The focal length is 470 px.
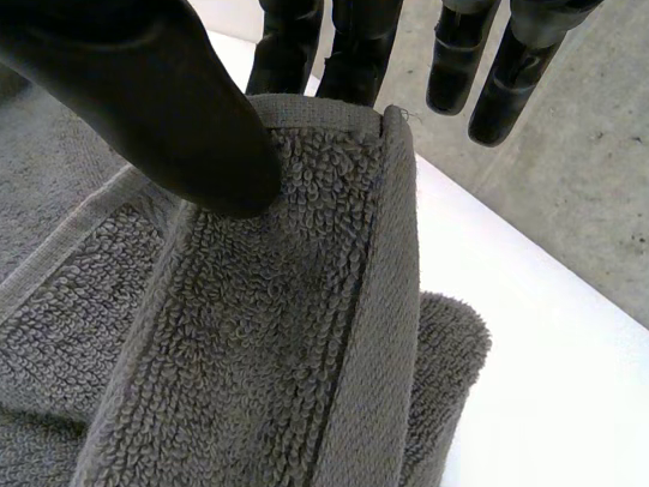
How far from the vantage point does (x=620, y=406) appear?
40.2 centimetres

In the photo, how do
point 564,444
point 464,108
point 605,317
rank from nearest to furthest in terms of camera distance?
point 564,444, point 605,317, point 464,108

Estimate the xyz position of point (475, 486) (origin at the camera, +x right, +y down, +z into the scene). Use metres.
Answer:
(0.093, 0.149, 0.292)

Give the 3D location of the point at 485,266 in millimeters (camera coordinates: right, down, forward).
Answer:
(172, 25, 513)

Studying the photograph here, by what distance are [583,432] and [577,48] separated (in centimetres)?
47.6

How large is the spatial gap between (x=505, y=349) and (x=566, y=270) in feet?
0.858

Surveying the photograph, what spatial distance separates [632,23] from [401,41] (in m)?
0.338

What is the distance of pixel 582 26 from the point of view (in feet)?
1.973

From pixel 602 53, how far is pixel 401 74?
0.303 metres

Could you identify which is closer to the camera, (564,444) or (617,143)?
(564,444)

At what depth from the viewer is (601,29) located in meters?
0.586

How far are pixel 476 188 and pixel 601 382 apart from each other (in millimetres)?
353

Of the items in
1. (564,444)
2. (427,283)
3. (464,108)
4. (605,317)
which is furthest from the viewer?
(464,108)

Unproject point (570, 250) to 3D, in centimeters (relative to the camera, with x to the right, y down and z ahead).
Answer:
(31.7, 0.9, 62.1)

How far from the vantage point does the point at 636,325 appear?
1.816 feet

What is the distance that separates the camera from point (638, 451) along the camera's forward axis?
14.29 inches

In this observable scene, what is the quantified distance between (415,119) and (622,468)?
57.6 cm

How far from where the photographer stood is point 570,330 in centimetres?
47.6

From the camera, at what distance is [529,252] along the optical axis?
1.994 ft

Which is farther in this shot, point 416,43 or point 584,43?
point 416,43

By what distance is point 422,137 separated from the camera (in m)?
0.775

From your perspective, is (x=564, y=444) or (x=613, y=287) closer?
(x=564, y=444)

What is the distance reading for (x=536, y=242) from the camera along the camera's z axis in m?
0.649
